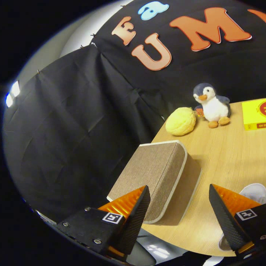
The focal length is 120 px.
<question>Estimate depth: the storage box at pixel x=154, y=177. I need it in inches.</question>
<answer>10.5 in</answer>
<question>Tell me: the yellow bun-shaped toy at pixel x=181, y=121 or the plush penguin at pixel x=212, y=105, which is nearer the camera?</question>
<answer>the plush penguin</answer>
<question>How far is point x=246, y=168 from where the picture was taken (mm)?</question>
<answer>222 mm</answer>
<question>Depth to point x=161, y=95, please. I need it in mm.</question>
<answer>977 mm</answer>
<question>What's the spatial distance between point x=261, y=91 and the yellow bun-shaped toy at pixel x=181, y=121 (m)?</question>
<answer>0.540 m</answer>
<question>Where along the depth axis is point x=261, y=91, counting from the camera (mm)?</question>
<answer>346 mm</answer>
